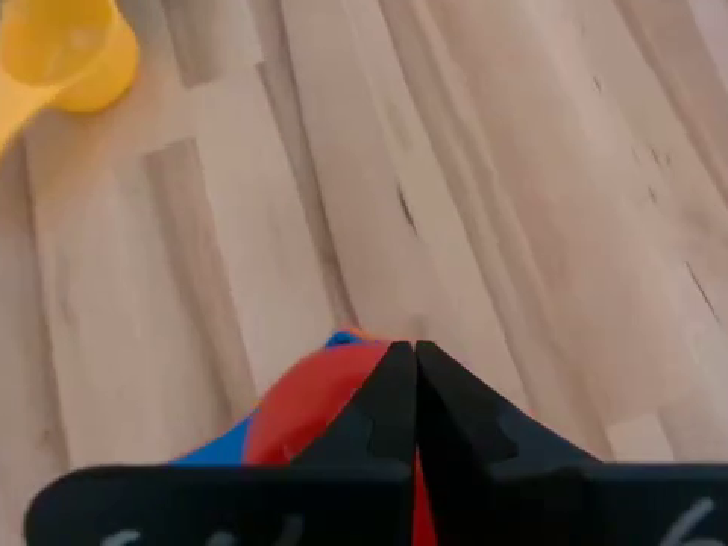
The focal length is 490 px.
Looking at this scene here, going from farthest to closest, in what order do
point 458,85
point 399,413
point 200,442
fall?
point 458,85 → point 200,442 → point 399,413

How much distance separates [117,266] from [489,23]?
22.7 centimetres

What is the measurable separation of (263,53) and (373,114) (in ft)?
0.237

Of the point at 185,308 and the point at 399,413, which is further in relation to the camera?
the point at 185,308

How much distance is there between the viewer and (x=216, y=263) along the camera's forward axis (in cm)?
23.9

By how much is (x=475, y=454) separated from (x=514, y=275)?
17.1cm

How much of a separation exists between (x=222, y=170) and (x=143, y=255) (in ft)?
0.190

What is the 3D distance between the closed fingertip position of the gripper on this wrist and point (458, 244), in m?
0.128

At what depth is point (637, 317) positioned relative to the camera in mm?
213

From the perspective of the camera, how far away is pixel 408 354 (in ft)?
0.317

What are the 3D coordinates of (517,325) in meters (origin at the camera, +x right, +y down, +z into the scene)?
(0.069, 0.023, 0.217)

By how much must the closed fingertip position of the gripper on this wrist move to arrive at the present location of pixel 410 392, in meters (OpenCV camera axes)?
(-0.004, 0.000, -0.031)

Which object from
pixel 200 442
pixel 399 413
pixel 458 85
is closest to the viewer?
pixel 399 413

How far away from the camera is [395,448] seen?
0.061 meters

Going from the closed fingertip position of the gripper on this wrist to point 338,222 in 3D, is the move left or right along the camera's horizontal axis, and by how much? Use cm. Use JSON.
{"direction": "left", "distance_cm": 2.3}

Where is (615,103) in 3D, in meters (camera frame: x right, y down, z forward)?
(0.122, -0.082, 0.236)

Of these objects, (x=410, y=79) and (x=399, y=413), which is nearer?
(x=399, y=413)

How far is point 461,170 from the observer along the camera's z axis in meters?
0.237

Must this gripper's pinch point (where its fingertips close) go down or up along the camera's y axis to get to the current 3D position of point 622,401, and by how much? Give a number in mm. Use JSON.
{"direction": "down", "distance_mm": 36}

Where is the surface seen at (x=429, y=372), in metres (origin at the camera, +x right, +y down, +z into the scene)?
(0.012, 0.017, 0.086)

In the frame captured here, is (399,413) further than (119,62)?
No

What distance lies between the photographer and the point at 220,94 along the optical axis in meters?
0.261

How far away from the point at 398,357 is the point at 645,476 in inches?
2.44

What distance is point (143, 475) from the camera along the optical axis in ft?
0.113

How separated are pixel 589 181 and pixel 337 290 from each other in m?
0.129

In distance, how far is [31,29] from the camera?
0.251 m

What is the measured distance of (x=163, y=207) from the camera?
249mm
